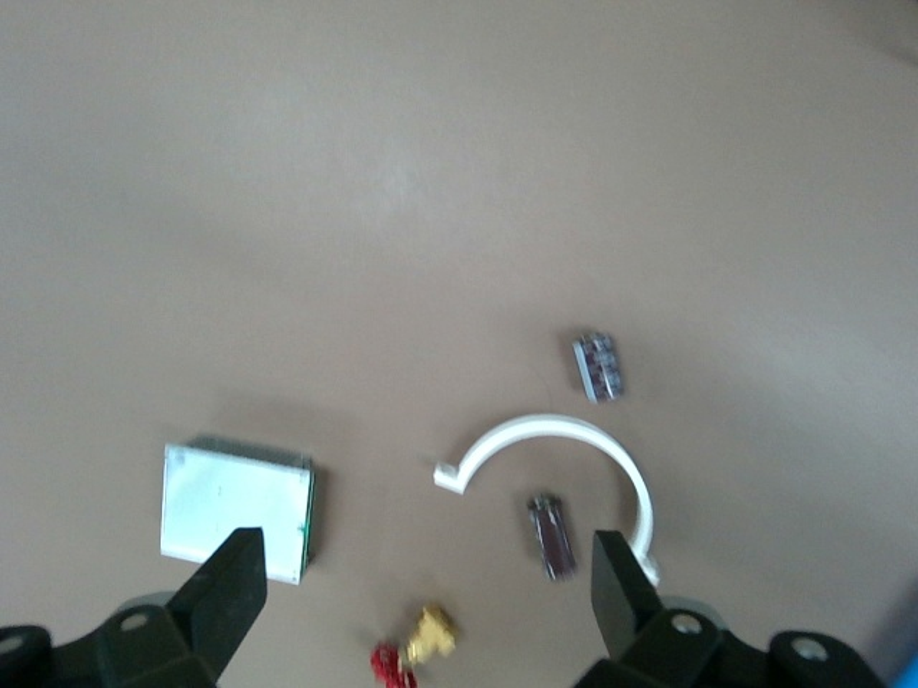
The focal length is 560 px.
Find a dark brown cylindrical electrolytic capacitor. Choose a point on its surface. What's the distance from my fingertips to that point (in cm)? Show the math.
Where the fingertips would meet: at (428, 560), depth: about 16.4 cm
Dark brown cylindrical electrolytic capacitor: at (547, 516), depth: about 45.1 cm
Forward = object depth - fingertip depth = 45.1 - 16.4 = 28.7 cm
Right of the fingertips: about 7.8 cm
Down from the fingertips: about 7.3 cm
Distance = sqrt(forward^2 + right^2 + down^2) = sqrt(28.7^2 + 7.8^2 + 7.3^2) = 30.6 cm
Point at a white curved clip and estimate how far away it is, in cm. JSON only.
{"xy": [453, 479], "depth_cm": 45.5}
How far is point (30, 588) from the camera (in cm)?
54.6
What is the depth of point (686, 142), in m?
0.418
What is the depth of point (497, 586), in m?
0.490
